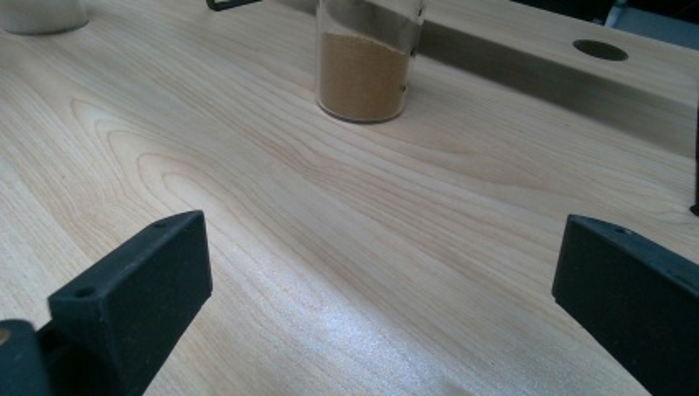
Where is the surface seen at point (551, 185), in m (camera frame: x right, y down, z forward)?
(0.087, -0.005, 0.155)

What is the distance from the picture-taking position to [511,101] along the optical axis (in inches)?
8.12

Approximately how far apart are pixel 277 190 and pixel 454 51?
180 mm

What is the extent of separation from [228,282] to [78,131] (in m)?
0.114

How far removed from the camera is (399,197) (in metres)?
0.143

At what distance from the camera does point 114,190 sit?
13.6 centimetres

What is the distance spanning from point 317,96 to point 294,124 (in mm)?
23

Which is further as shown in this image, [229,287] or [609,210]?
[609,210]

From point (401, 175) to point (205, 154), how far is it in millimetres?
85

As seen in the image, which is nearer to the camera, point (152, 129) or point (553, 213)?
point (553, 213)

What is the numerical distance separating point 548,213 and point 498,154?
3.8cm

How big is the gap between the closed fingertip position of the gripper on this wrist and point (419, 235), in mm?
25

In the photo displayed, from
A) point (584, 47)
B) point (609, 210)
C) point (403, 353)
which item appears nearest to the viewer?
point (403, 353)

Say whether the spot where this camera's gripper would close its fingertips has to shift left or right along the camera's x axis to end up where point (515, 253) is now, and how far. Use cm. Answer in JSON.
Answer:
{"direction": "right", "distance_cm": 5.0}

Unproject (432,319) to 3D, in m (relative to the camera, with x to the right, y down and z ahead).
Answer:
(0.025, 0.036, 0.107)

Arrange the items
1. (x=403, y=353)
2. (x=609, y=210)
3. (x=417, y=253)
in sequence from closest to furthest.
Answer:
(x=403, y=353) → (x=417, y=253) → (x=609, y=210)

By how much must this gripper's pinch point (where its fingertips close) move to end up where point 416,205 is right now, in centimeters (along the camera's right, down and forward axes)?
(1.7, -0.4, 2.9)

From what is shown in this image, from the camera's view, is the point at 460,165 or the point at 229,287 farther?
the point at 460,165

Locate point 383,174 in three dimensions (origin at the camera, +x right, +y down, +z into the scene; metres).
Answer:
(0.014, -0.010, 0.153)

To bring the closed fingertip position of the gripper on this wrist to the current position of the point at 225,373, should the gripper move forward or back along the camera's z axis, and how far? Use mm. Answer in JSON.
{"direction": "back", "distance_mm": 20}

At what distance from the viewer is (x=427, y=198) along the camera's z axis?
0.144 meters

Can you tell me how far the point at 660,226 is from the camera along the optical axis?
0.141 meters

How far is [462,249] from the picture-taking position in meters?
0.126

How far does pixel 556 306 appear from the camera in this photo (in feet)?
0.370

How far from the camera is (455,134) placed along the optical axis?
17.8cm

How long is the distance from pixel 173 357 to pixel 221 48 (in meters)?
0.198

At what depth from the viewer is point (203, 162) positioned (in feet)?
0.495
